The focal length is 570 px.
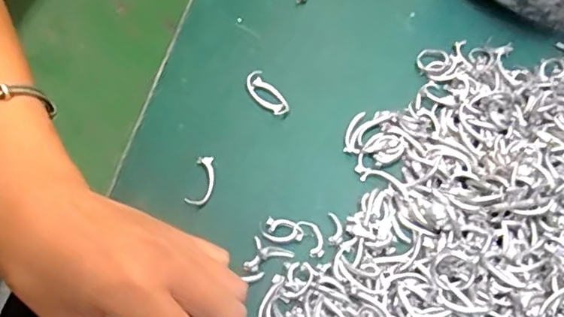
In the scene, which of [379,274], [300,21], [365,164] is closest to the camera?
[379,274]

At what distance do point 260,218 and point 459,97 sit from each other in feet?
0.506

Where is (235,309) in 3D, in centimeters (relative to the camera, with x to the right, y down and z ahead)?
(-2.1, 6.8, 25.5)

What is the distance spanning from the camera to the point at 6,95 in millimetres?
295

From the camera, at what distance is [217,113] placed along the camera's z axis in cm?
34.7

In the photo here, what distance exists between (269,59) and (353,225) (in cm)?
12.1

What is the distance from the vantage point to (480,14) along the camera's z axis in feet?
1.339

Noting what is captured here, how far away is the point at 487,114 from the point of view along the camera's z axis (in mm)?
357

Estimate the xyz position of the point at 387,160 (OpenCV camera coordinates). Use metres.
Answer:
(0.064, 0.001, 0.341)

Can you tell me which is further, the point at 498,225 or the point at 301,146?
the point at 301,146

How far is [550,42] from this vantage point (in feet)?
1.316

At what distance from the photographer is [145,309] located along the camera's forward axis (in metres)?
0.232

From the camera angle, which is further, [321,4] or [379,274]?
[321,4]

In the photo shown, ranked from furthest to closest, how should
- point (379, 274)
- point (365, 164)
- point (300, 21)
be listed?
point (300, 21) → point (365, 164) → point (379, 274)

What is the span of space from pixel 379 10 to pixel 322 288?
0.675ft

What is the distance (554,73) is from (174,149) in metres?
0.259

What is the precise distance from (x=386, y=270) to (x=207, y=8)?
0.689 ft

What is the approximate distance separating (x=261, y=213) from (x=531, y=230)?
0.497ft

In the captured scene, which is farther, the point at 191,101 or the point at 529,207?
the point at 191,101

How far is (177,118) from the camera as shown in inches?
13.46

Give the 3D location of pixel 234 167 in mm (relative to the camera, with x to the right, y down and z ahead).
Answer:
(-28, 5, 328)

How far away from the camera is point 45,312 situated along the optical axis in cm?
24.6

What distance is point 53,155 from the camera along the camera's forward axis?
28.7 centimetres
